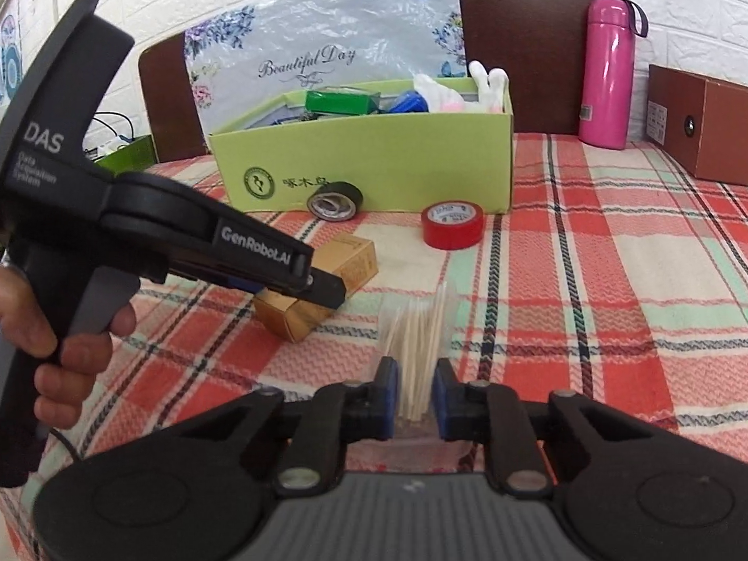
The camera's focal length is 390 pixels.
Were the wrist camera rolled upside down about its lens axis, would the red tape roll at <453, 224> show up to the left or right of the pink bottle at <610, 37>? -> Right.
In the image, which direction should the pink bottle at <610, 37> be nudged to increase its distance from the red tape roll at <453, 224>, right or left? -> Right.
